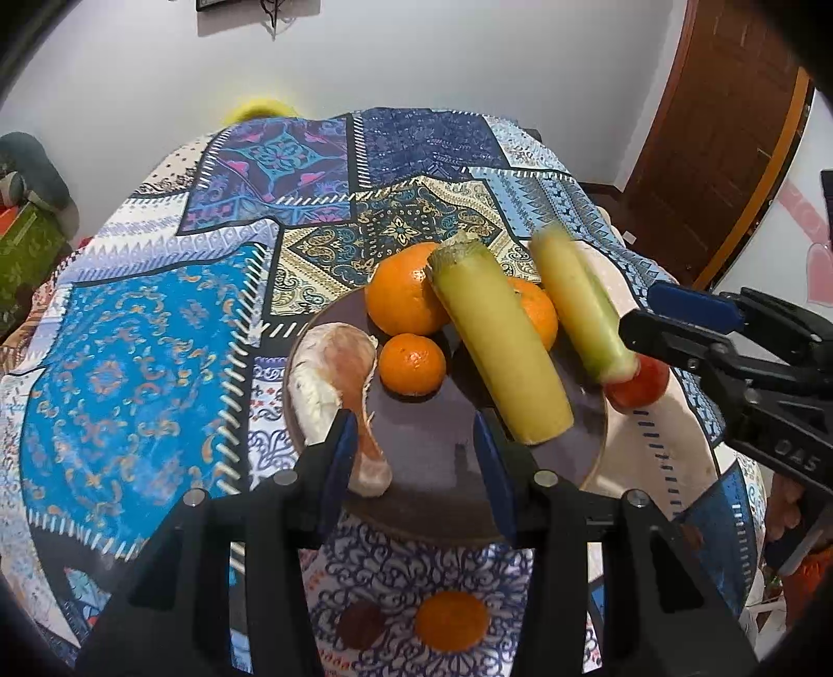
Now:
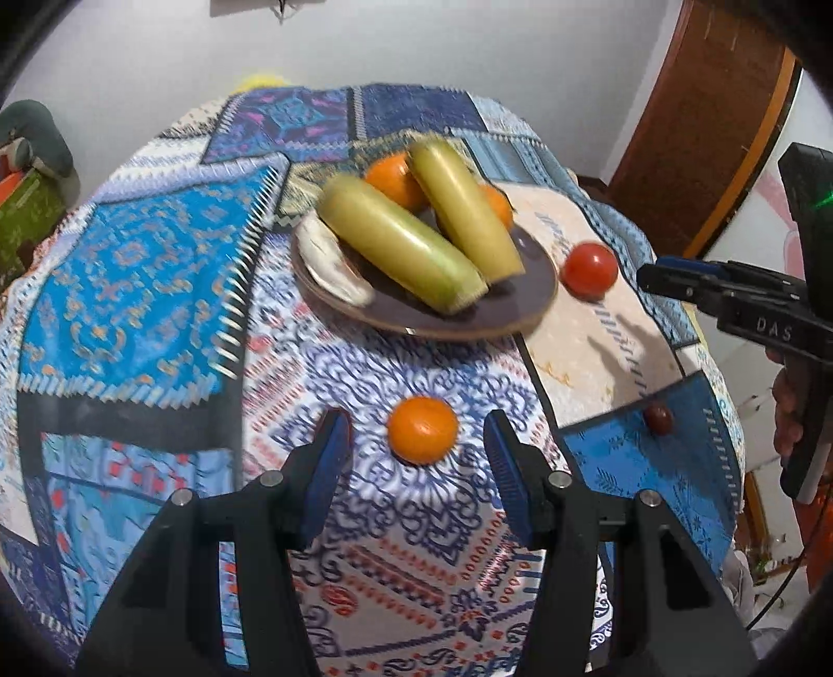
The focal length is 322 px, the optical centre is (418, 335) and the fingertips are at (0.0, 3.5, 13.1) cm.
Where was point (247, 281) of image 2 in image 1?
[238, 441]
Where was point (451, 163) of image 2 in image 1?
[491, 279]
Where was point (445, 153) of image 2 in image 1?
[479, 262]
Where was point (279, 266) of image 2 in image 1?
[274, 412]
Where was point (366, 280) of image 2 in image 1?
[379, 458]
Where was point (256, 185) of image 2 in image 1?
[240, 272]
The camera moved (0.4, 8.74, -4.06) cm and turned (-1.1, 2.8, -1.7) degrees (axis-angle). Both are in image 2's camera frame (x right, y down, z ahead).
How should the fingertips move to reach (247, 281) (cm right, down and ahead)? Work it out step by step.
Same point in image 1: (238, 441)
Lens distortion: too large to triangulate
Depth ≈ 18.6 cm
Right of the camera ≈ -11.1 cm
Down from the camera ≈ -3.5 cm
Offset = (right, down, depth) − fingertips = (-11.1, -3.5, 18.6) − (0.0, 3.5, 13.1) = (-11.1, -7.0, 5.5) cm
Would closing now pinch that exact spot? no
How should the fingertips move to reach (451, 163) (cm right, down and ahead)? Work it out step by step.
Same point in image 1: (491, 279)
Lens distortion: too large to triangulate
Depth ≈ 19.1 cm
Right of the camera ≈ 2.2 cm
Down from the camera ≈ -11.4 cm
Offset = (right, down, depth) − fingertips = (2.2, -11.4, 19.1) − (0.0, 3.5, 13.1) = (2.2, -14.9, 6.0) cm
Would closing now pinch that exact spot? no
